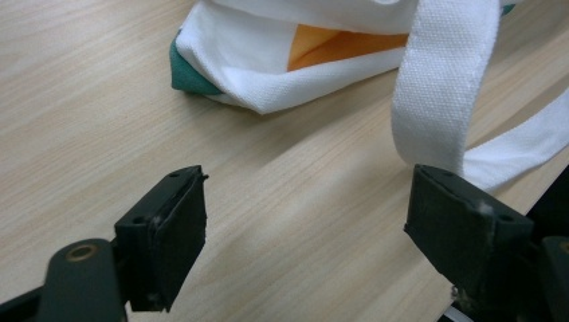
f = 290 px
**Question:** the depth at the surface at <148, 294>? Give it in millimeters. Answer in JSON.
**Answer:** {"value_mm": 66}

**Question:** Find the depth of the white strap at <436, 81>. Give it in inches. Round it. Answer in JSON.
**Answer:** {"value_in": 4}

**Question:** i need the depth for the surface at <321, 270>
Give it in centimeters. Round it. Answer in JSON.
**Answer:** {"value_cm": 12}

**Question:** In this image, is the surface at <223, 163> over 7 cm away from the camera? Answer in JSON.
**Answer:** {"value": true}

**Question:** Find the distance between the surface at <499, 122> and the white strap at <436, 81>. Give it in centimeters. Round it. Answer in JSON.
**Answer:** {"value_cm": 9}

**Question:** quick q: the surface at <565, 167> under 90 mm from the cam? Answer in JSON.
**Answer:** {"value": false}

